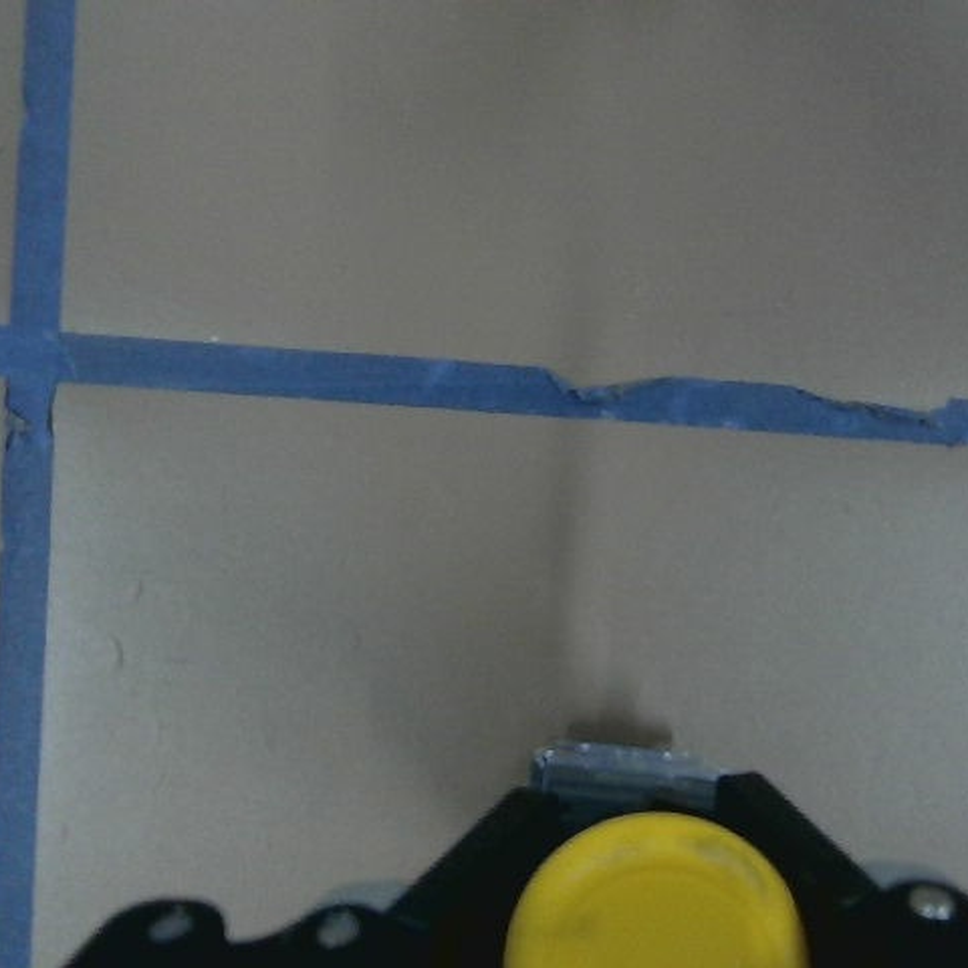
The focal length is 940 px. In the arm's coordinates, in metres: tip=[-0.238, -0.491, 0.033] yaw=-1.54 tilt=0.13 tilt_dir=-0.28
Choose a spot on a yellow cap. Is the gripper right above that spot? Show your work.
Yellow cap: pixel (658, 902)
Spot straight below the gripper: (631, 821)
Gap right in the image ≈ -0.001 m
Gap up in the image ≈ 0.004 m
Image right, in the arm's axes = (cos(yaw), sin(yaw)) = (cos(-1.54), sin(-1.54)) = (0.031, -1.000)
Image up, in the arm's axes = (-sin(yaw), cos(yaw)) = (1.000, 0.031)
Move = gap right * image right + gap up * image up = -0.001 * (0.031, -1.000) + 0.004 * (1.000, 0.031) = (0.004, 0.001) m
Goal = tip + move = (-0.238, -0.491) + (0.004, 0.001) = (-0.234, -0.490) m
Length of the move = sqrt(0.004^2 + 0.001^2) = 0.004 m
Lined up (within 0.02 m)? 0.004 < 0.02, so yes
